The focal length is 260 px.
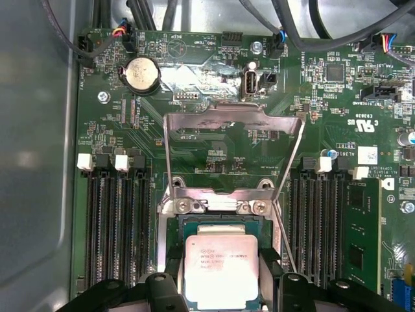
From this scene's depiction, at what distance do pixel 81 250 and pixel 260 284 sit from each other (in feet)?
0.354

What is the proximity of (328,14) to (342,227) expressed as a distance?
0.483ft

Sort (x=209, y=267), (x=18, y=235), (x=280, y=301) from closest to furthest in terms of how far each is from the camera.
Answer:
1. (x=280, y=301)
2. (x=18, y=235)
3. (x=209, y=267)

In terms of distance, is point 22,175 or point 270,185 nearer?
point 22,175

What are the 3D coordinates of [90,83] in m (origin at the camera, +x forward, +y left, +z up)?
(0.159, 0.073, 0.047)

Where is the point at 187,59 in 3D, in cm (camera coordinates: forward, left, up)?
(16.3, 1.3, 6.3)

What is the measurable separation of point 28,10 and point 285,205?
169mm

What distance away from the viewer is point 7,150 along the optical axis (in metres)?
0.105

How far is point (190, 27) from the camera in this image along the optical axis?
6.98 inches

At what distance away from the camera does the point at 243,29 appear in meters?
0.177

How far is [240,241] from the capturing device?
148 millimetres

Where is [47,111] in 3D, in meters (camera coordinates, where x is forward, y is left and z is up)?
(0.132, 0.083, 0.024)

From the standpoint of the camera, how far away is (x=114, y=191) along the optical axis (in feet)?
0.510

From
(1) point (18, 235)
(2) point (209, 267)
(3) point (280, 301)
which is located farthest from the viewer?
(2) point (209, 267)

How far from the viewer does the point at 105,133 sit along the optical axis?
0.522ft

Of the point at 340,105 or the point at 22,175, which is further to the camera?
the point at 340,105

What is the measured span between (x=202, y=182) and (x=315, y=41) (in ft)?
0.378

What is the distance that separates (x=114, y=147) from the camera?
159 mm

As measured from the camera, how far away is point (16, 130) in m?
0.110

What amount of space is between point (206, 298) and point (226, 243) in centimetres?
3.3

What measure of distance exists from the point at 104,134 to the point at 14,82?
0.057m

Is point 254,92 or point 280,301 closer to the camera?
point 280,301

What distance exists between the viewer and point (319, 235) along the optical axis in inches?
6.30
